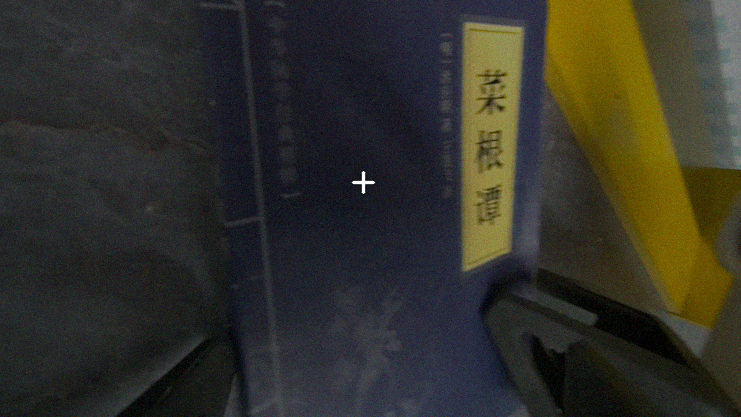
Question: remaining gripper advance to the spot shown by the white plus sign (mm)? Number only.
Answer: 37

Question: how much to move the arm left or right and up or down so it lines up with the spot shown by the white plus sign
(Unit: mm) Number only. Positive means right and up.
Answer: -8, 31

